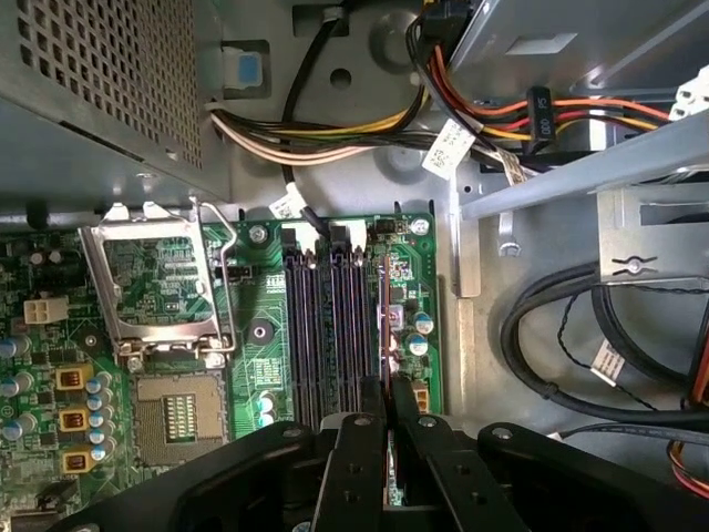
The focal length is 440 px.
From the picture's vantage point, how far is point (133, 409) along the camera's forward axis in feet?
0.633

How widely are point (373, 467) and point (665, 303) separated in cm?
19.4

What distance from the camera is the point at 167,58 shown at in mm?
135

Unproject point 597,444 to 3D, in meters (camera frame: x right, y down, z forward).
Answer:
(0.120, 0.086, 0.215)

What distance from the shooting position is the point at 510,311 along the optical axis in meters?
0.214

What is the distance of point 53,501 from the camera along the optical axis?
7.65 inches

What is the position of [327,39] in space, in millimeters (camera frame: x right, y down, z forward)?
(-13, -107, 201)

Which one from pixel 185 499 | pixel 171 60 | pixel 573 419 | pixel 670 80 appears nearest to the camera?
pixel 185 499

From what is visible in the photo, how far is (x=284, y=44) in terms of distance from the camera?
0.200 m

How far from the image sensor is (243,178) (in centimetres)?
20.2

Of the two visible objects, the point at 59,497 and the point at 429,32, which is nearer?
the point at 429,32

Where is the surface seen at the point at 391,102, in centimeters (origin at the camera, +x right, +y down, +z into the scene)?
(1.7, -7.9, 20.4)

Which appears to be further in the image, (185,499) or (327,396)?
(327,396)

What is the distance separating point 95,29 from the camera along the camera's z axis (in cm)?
9.1

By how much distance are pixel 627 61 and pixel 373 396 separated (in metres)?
0.149

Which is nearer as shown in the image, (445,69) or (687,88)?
(687,88)

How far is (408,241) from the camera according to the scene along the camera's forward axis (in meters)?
0.197

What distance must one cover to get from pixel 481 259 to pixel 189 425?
15.5cm

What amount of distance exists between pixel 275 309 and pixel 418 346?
0.065 meters

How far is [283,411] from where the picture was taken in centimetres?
19.8

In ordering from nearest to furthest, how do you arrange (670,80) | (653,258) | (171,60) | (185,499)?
(185,499), (171,60), (653,258), (670,80)

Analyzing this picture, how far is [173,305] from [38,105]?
0.433 feet

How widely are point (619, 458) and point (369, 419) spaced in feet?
0.541
